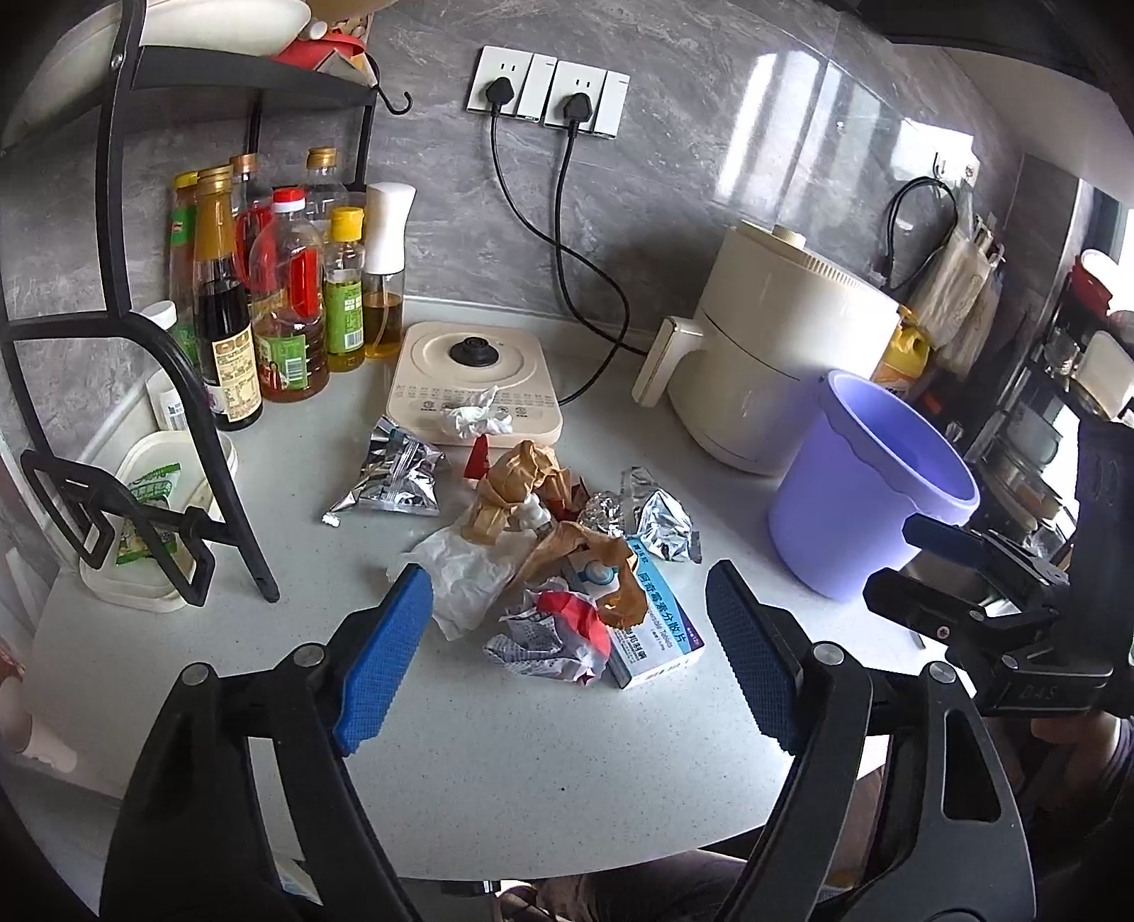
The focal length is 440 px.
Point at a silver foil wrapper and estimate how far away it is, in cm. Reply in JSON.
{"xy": [655, 516], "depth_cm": 33.0}
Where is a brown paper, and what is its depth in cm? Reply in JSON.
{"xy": [529, 469], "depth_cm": 31.0}
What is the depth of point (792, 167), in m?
0.44
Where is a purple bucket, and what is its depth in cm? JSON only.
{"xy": [872, 465], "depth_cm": 26.3}
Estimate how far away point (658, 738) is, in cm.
23.1
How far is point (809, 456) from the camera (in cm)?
34.7
